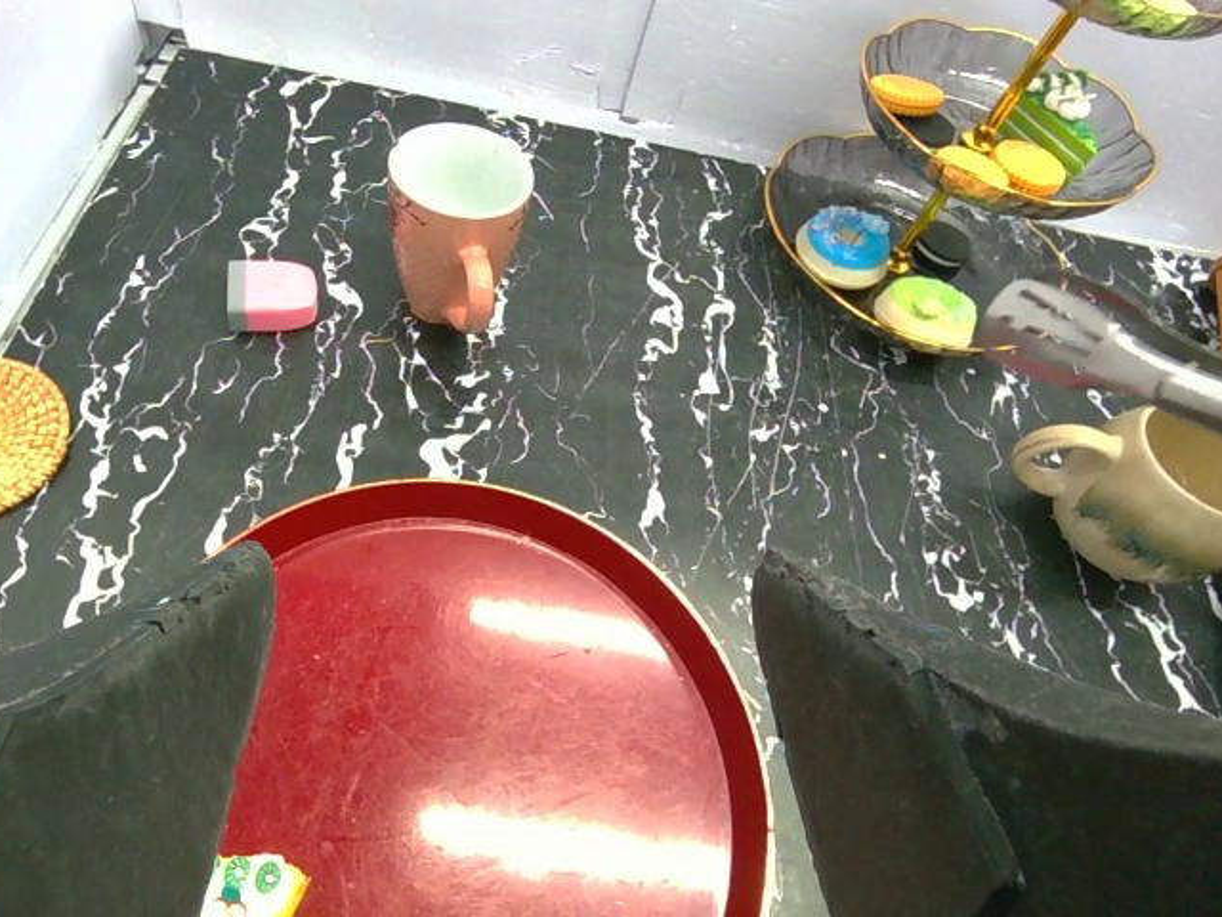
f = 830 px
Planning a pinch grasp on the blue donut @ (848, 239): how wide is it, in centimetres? 7.2 cm
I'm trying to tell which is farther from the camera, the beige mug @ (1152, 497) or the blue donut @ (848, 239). the blue donut
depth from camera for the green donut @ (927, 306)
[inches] 22.0 in
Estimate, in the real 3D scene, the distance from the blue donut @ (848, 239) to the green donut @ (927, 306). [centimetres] 8.0 cm
